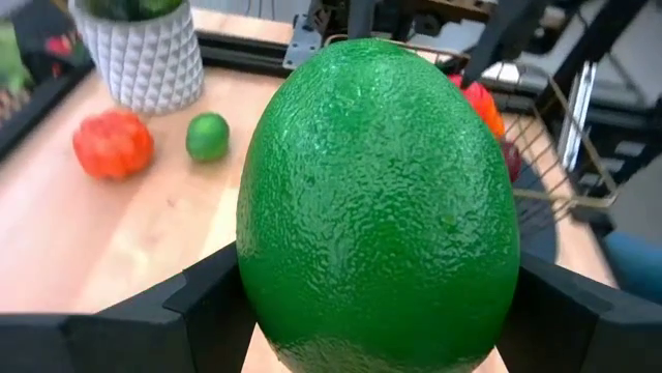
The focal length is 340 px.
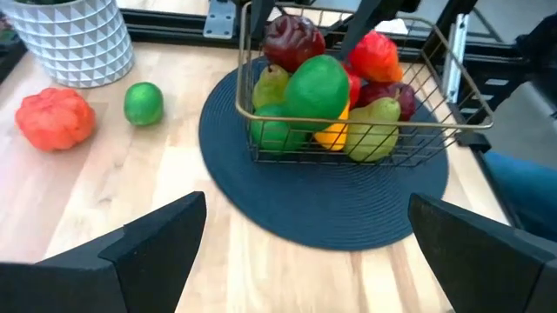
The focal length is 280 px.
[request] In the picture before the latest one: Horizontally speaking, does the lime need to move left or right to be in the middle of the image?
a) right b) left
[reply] a
